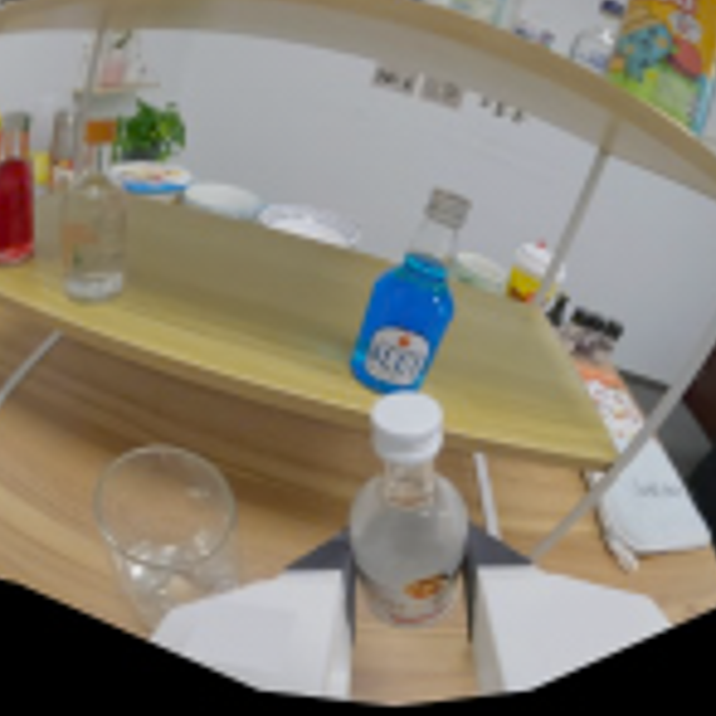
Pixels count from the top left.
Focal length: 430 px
distance camera the low shelf @ (216,323)
Reply in plain English.
It's about 8.7 inches away.
distance camera the blue bottle @ (406,323)
Reply in plain English.
It's about 7.4 inches away.
distance camera the point at (343,94)
Reply in plain English.
It's about 64.3 inches away.
distance camera the point at (504,323)
Reply in plain English.
It's about 12.6 inches away.
distance camera the point at (348,124)
Reply in plain English.
It's about 67.3 inches away.
